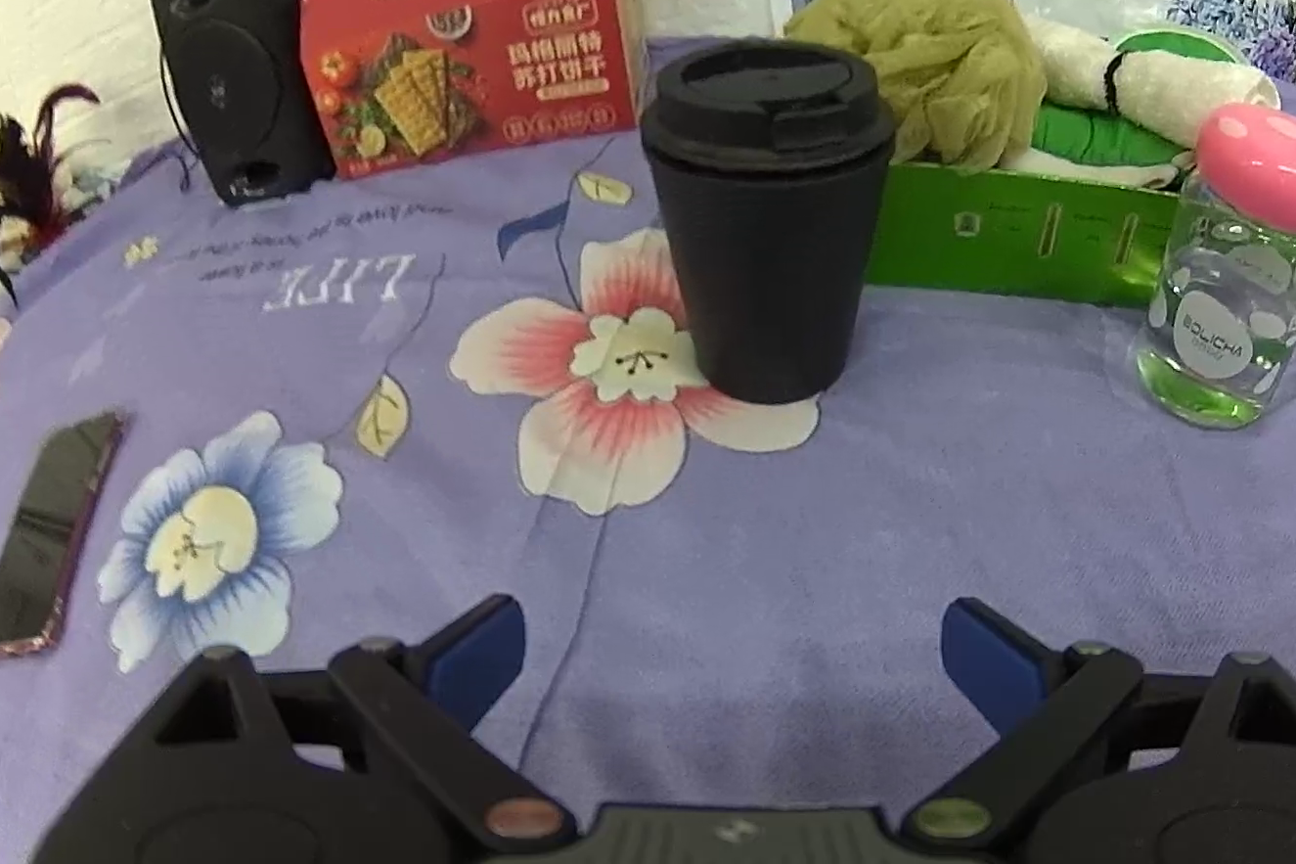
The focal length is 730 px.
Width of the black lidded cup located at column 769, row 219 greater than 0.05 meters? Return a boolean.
true

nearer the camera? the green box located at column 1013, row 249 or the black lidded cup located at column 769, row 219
the black lidded cup

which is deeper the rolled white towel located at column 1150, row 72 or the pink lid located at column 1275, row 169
the rolled white towel

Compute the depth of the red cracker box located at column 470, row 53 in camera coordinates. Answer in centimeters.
40.6 centimeters

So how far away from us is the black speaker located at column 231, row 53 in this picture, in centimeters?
37.2 centimeters

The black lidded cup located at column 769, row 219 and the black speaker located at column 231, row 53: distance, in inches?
17.7 inches

